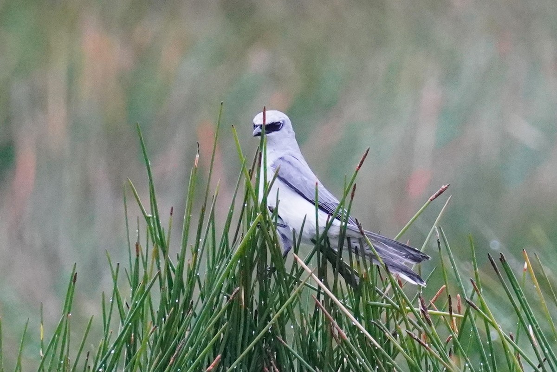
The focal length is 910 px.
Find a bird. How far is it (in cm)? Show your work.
Position in the image: (303, 201)
Endpoints: (253, 134), (425, 285)
Span in pixels = √((425 − 253)² + (285 − 134)²) = 229 px
Physical span ≈ 23.5 cm
Distance from the camera = focal length × physical span ÷ span in pixels = 910 × 23.5 ÷ 229 = 93.4 cm
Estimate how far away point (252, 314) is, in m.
0.669
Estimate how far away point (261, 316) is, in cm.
67.1
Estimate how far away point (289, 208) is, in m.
0.940
